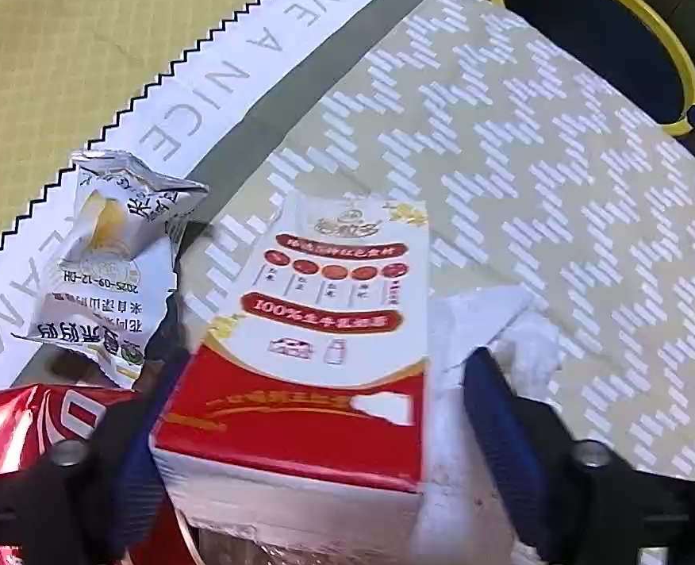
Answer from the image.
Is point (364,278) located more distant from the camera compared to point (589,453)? yes
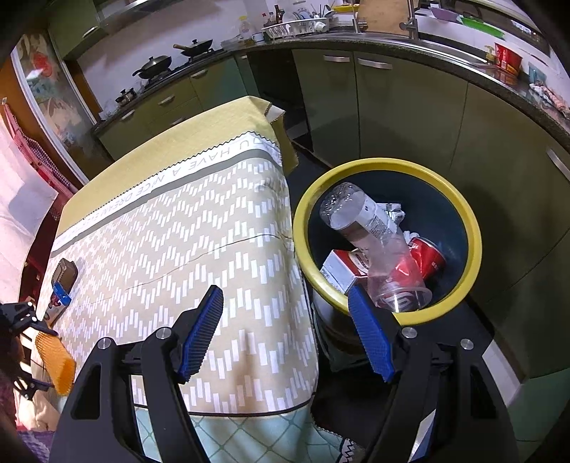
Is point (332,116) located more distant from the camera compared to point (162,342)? yes
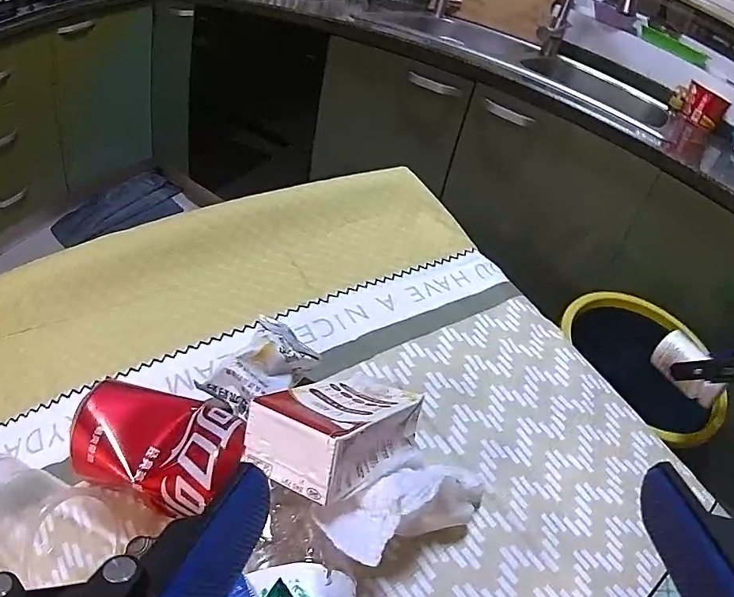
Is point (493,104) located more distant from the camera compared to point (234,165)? no
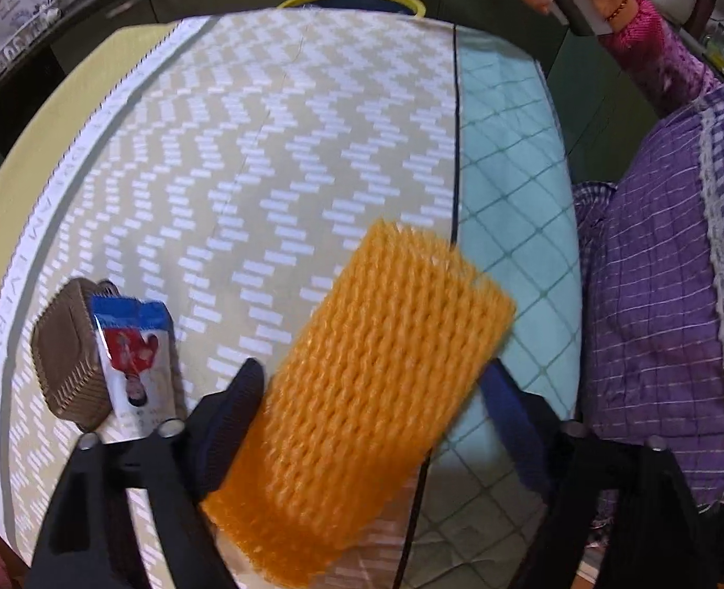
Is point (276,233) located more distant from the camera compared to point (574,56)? no
